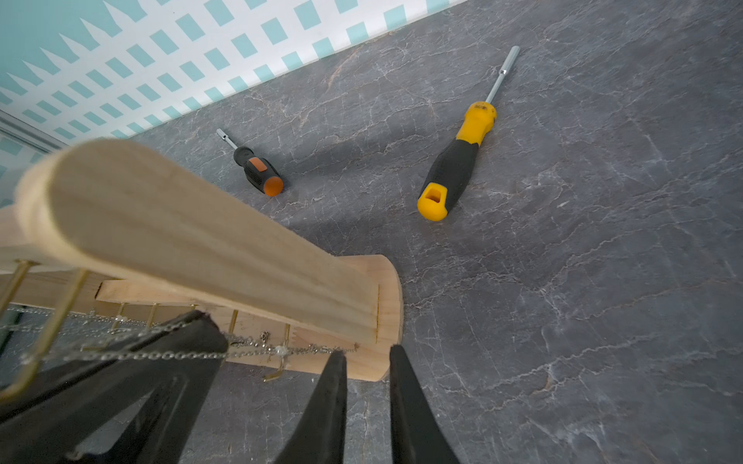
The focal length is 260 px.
Measured against the claw, the yellow-and-black screwdriver located at (454, 164) lies right.
Ignoring sideways offset, the yellow-and-black screwdriver located at (454, 164) is ahead of the fingertips along the tool axis by 6.0 inches.
